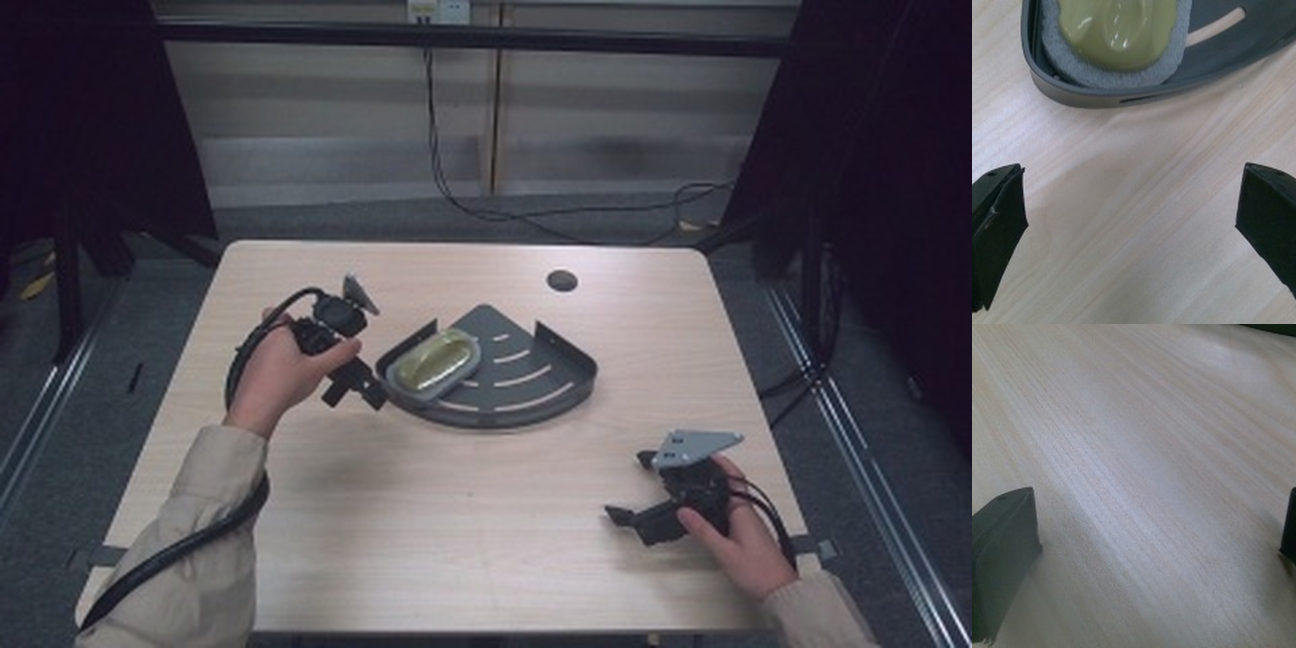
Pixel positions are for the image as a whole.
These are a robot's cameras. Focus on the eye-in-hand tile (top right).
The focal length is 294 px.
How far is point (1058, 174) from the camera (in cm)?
17.5
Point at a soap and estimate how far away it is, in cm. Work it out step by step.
Position in the image: (1121, 30)
Endpoints: (1063, 35), (1169, 35)
Size in pixels = 1169 - 1063 = 106 px
Actual size ~ 5.4 cm
Distance from the camera = focal length * actual size / size in pixels = 294 * 5.4 / 106 = 15.0 cm
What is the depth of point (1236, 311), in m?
0.194
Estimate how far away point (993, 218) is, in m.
0.076
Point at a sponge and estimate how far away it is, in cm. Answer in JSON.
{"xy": [1087, 68], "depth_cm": 14.9}
